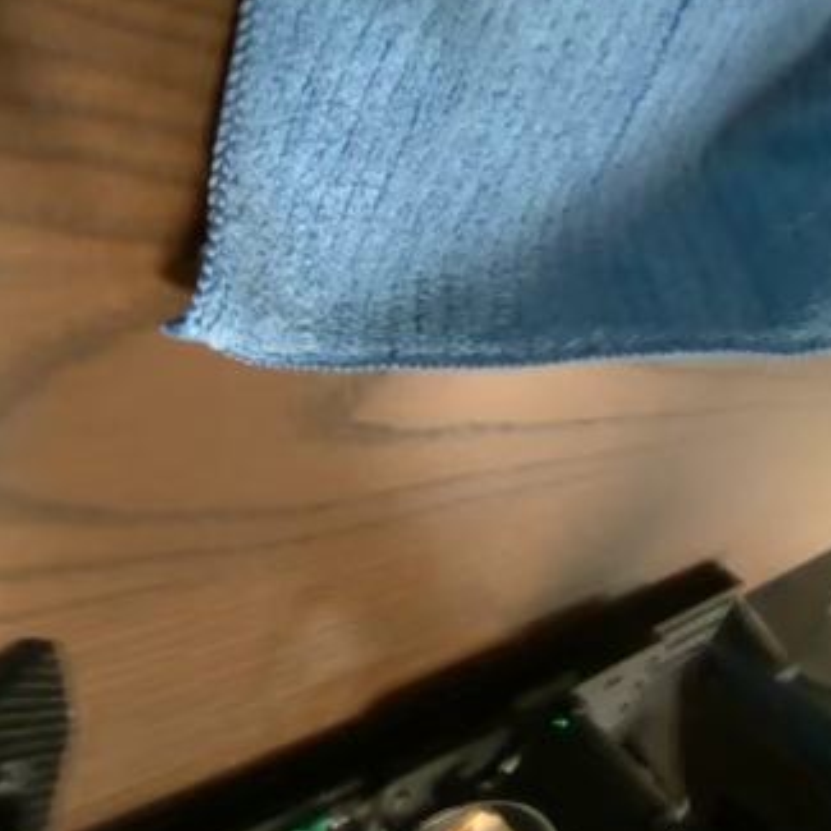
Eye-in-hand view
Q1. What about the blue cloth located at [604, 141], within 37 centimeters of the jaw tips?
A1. Yes

